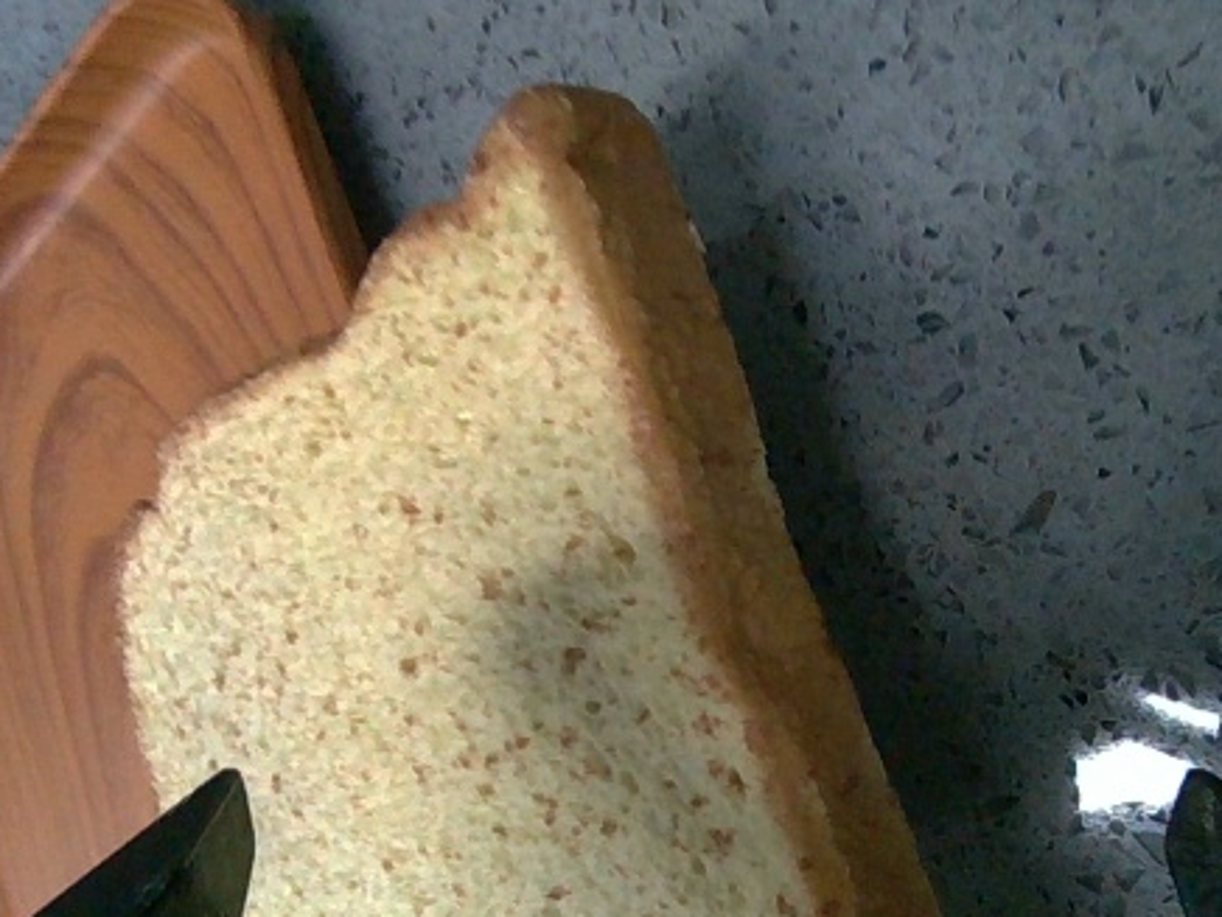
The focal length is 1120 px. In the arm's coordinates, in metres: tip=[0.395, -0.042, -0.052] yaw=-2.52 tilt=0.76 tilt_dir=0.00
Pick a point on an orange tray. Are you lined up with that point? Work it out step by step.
Orange tray: at (161, 242)
Where the gripper would land, going straight down: (731, 776)
Gap right in the image ≈ -0.138 m
Gap up in the image ≈ 0.065 m
Image right, in the arm's axes = (cos(yaw), sin(yaw)) = (cos(-2.52), sin(-2.52)) = (-0.813, -0.582)
Image up, in the arm's axes = (-sin(yaw), cos(yaw)) = (0.582, -0.813)
Move = gap right * image right + gap up * image up = -0.138 * (-0.813, -0.582) + 0.065 * (0.582, -0.813) = (0.150, 0.027) m
Goal = tip + move = (0.395, -0.042) + (0.150, 0.027) = (0.545, -0.015) m
Distance to move = sqrt(0.150^2 + 0.027^2) = 0.152 m
Lined up (within 0.02 m)? 0.152 >= 0.02, so no
